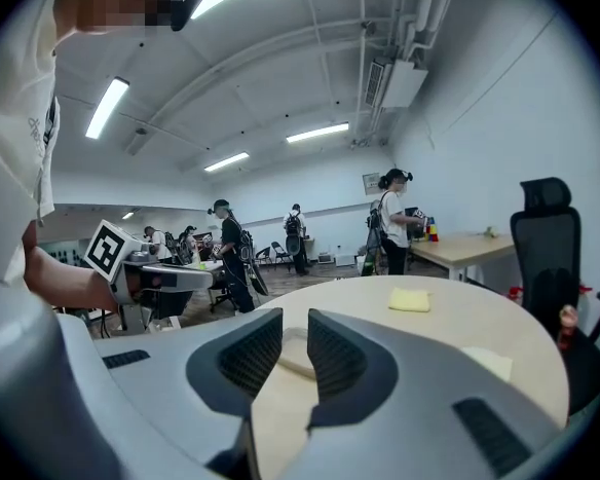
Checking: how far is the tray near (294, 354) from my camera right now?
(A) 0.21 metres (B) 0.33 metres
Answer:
(B) 0.33 metres
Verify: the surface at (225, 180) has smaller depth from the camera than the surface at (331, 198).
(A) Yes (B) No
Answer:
(B) No
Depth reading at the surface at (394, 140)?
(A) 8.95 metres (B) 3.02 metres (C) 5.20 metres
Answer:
(B) 3.02 metres
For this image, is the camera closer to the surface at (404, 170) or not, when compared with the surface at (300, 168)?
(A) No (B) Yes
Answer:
(B) Yes
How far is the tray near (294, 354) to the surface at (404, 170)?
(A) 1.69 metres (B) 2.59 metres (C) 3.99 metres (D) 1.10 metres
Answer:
(C) 3.99 metres
